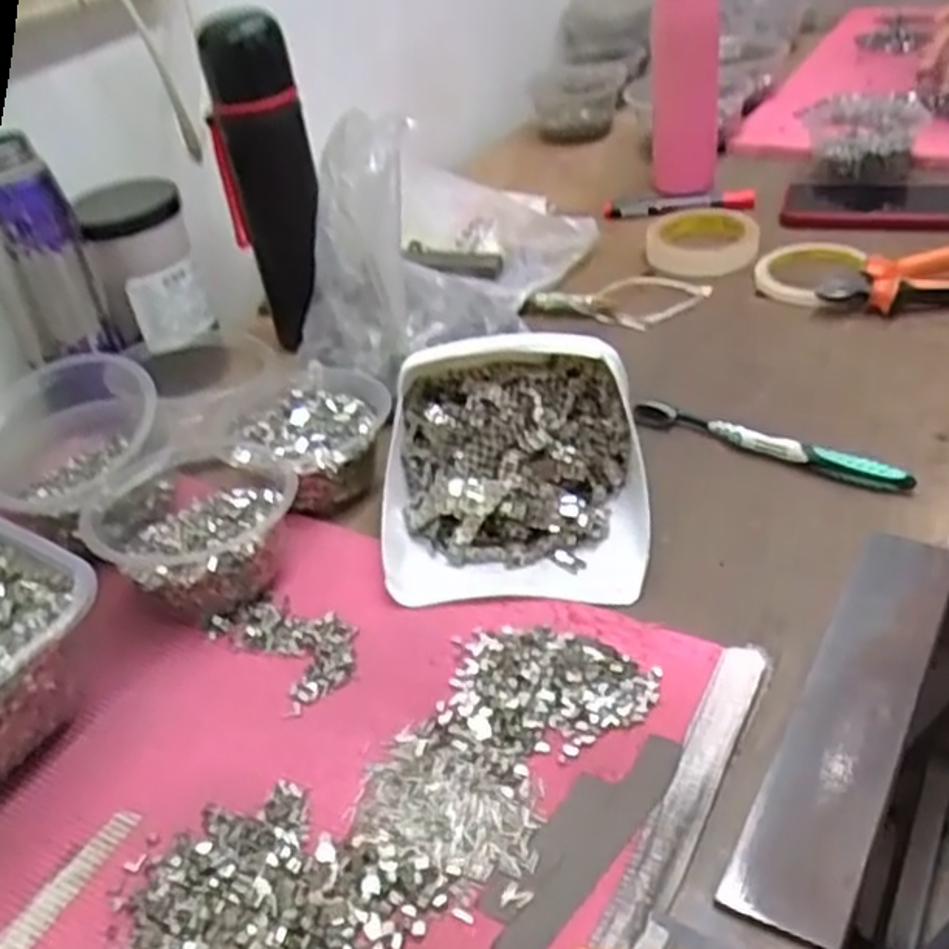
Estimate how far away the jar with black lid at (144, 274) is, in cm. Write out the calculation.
Edge pixels: (119, 181), (168, 350)
True size ≈ 13.4 cm
Apparent size = √((168 - 119)² + (350 - 181)²) = 176 px
Focal length ≈ 970 px
Distance from the camera = focal length · true size / apparent size = 970 · 13.4 / 176 = 73.9 cm
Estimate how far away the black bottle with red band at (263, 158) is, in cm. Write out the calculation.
Edge pixels: (217, 13), (296, 351)
True size ≈ 26.7 cm
Apparent size = √((296 - 217)² + (351 - 13)²) = 347 px
Distance from the camera = focal length · true size / apparent size = 970 · 26.7 / 347 = 74.6 cm
